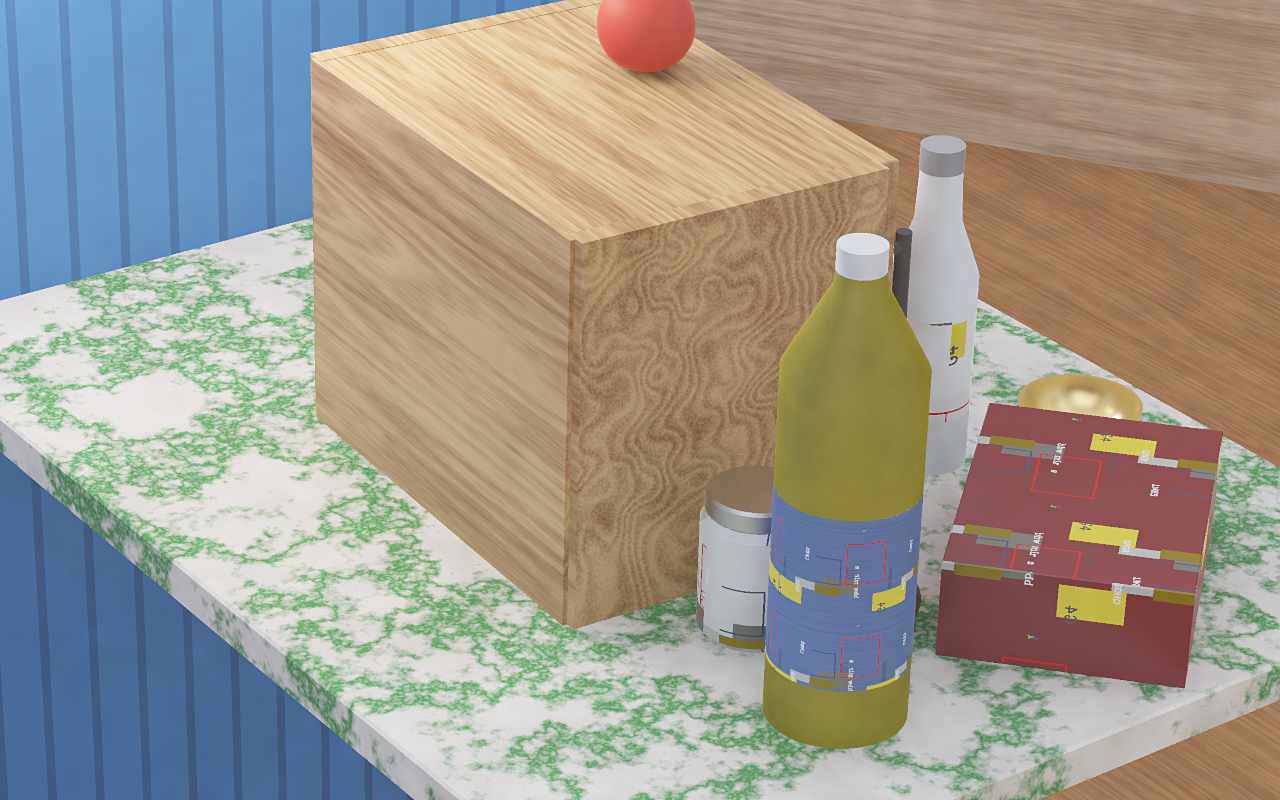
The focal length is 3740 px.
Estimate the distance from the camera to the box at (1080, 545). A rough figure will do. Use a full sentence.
The photo places the box at (1080, 545) at a depth of 8 feet.
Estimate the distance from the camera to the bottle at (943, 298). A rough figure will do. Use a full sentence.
The photo places the bottle at (943, 298) at a depth of 8 feet.
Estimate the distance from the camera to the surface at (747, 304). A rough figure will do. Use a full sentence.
The photo places the surface at (747, 304) at a depth of 8 feet.
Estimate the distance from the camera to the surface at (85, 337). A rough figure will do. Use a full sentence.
The photo places the surface at (85, 337) at a depth of 9 feet.
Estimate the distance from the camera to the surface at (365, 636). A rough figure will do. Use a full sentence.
The photo places the surface at (365, 636) at a depth of 8 feet.
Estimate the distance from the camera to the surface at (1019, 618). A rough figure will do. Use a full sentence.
The photo places the surface at (1019, 618) at a depth of 8 feet.
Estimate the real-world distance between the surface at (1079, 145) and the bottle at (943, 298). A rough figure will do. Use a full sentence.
A straight line from the surface at (1079, 145) to the bottle at (943, 298) would be 8 feet long.
